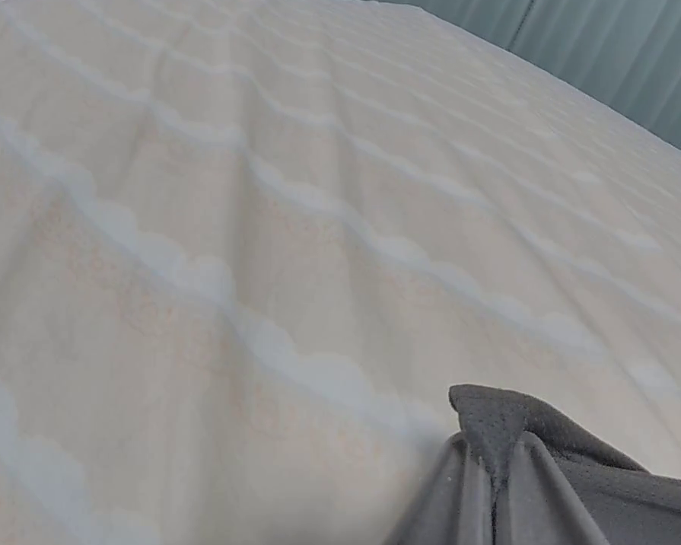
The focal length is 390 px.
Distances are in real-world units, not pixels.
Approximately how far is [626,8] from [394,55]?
1.106m

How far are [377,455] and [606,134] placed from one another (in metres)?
0.669

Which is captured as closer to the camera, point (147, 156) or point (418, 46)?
point (147, 156)

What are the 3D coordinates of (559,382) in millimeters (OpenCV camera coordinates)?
(88, 49, 146)

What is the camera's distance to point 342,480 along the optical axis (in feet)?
0.362

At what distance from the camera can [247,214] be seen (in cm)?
18.1

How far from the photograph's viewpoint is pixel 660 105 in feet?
3.221

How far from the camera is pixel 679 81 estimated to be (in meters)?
0.906

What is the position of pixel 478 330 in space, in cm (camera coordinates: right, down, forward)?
(5.7, 2.6, 16.0)

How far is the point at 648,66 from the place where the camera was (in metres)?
0.940

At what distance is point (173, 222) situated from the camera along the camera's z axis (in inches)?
6.55

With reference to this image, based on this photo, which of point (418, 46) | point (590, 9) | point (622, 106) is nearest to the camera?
point (418, 46)

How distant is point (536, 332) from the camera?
0.165 meters

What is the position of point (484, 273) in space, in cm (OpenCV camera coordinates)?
(7.0, 0.1, 18.7)

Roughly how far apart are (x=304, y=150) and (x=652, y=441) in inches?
9.23

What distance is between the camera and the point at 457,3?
116.7cm

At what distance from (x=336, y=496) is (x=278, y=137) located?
0.194 meters

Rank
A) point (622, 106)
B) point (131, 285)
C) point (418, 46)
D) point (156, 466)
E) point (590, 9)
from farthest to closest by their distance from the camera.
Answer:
point (622, 106), point (590, 9), point (418, 46), point (131, 285), point (156, 466)

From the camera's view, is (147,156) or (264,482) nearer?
(264,482)

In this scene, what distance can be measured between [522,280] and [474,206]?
2.49 inches

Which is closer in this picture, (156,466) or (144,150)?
(156,466)

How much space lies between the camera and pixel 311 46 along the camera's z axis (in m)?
0.396

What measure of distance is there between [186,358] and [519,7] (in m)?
1.456
